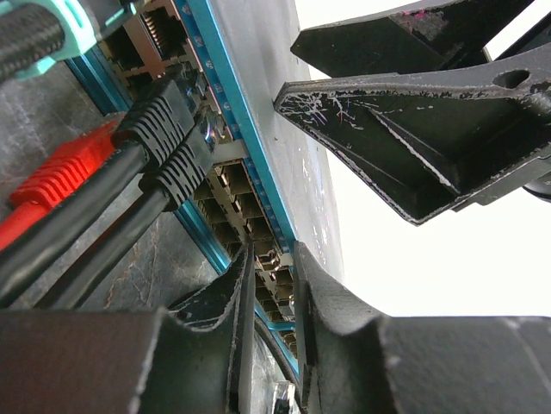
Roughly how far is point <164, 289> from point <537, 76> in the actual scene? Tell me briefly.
Just about 0.139 m.
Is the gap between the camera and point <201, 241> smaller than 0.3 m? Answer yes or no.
yes
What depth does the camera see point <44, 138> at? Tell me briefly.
Roughly 0.080 m.
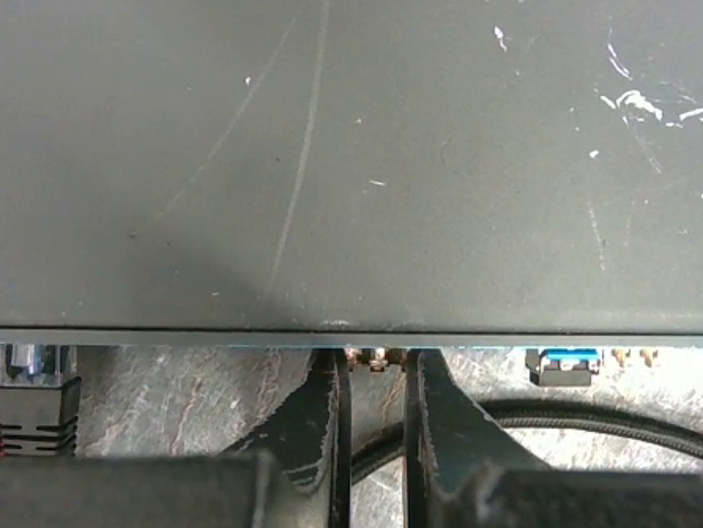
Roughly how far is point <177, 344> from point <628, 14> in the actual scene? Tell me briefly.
Just about 0.104 m.
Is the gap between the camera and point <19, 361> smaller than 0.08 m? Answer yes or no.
no
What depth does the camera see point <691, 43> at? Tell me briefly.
Roughly 0.114 m.
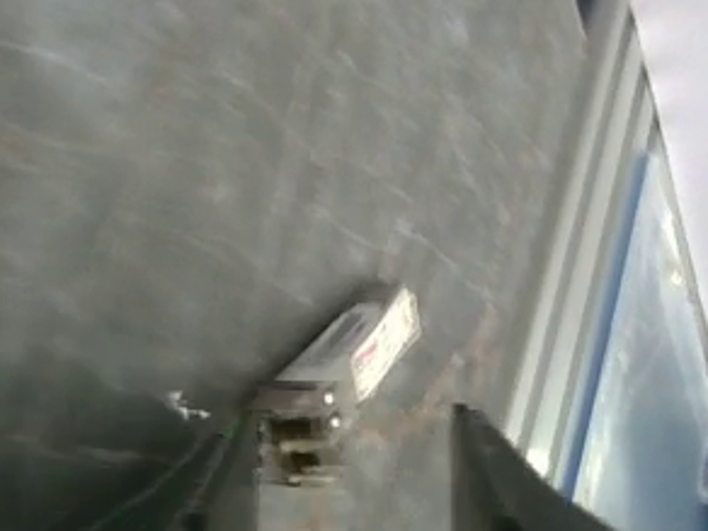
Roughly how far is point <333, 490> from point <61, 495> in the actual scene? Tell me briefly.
Just about 0.072 m.
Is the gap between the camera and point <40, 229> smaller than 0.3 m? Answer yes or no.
yes
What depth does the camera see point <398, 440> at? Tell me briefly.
Roughly 0.210 m.
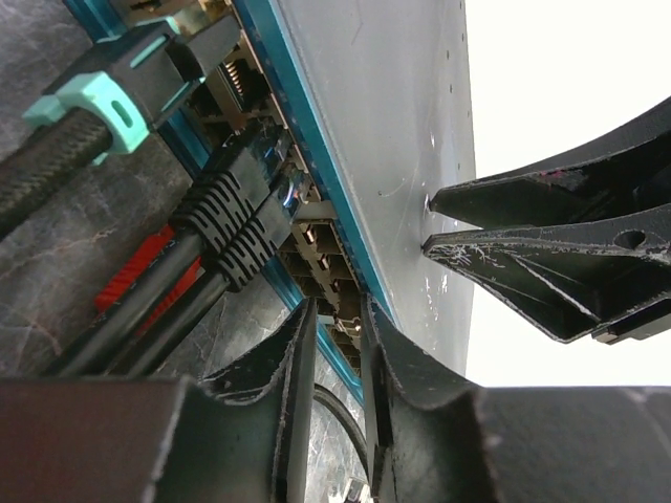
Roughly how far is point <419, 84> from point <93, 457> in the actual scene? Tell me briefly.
Just about 0.189 m.
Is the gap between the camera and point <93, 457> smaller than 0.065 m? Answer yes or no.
yes
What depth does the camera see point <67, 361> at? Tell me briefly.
Roughly 0.064 m.
